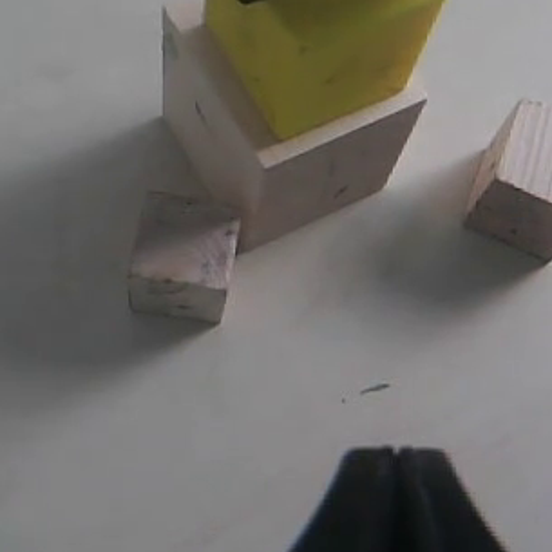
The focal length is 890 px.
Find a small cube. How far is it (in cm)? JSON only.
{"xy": [187, 236], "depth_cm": 35.9}
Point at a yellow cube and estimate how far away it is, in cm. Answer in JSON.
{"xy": [332, 46], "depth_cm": 29.8}
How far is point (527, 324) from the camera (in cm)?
42.5
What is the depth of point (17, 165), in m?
0.396
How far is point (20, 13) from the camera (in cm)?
42.6
